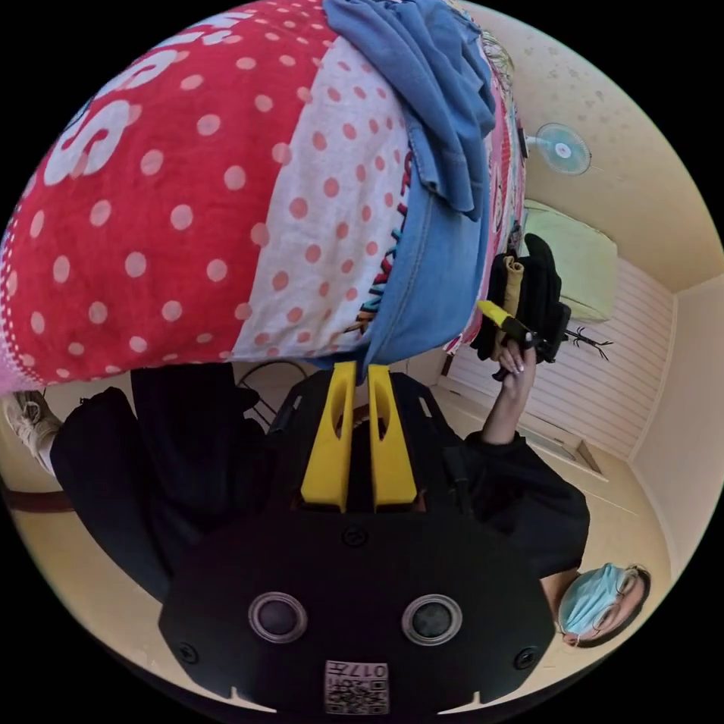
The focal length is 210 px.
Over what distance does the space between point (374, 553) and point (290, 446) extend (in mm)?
49

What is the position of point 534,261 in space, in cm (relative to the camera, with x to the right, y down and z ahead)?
(52.0, -30.9, 48.0)

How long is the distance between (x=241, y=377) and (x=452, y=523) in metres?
0.875

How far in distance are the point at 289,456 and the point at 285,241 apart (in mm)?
88

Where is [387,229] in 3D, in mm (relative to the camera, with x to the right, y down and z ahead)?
(16, -87, 126)

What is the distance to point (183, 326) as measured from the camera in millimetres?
75

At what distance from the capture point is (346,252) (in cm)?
11.4

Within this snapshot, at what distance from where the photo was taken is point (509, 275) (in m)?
0.492

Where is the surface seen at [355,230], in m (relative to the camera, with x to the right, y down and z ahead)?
(-0.004, -0.074, 0.108)

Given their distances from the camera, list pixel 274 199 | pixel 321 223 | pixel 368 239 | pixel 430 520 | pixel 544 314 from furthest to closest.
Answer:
pixel 544 314 → pixel 368 239 → pixel 321 223 → pixel 274 199 → pixel 430 520

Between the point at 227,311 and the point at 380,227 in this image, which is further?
the point at 380,227

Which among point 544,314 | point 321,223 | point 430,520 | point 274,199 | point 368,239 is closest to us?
point 430,520

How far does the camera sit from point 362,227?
0.111 m

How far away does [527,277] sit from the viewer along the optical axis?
19.82 inches

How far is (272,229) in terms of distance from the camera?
0.075 m

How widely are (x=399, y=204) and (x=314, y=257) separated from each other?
0.076 m

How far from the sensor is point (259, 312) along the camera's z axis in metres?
0.099

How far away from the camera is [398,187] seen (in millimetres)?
113

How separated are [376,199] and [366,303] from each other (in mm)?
71

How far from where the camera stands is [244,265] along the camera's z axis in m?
0.076

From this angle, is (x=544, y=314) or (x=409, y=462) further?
(x=544, y=314)

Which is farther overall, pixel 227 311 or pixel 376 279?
pixel 376 279
